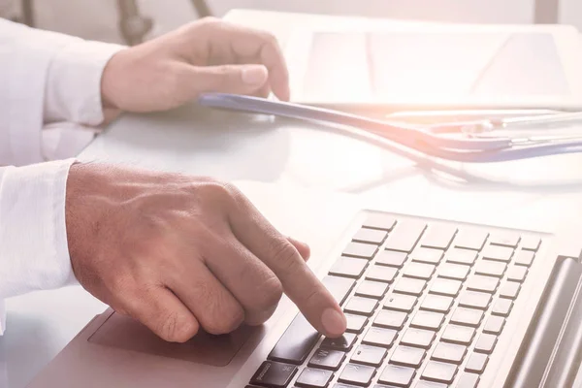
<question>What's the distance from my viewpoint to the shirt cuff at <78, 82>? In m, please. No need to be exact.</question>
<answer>The image puts the shirt cuff at <78, 82> at a depth of 1.15 meters.</answer>
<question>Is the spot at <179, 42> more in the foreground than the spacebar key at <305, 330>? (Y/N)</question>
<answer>N</answer>
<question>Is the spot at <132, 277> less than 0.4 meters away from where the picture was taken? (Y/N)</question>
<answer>N</answer>
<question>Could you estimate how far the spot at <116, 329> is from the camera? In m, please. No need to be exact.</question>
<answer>Relative to the camera, the spot at <116, 329> sits at a depth of 0.79 meters.</answer>
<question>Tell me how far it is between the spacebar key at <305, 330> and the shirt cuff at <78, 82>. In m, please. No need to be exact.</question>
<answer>The distance from the spacebar key at <305, 330> to the shirt cuff at <78, 82> is 0.47 meters.</answer>
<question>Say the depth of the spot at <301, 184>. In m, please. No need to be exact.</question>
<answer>The spot at <301, 184> is at a depth of 0.97 meters.</answer>
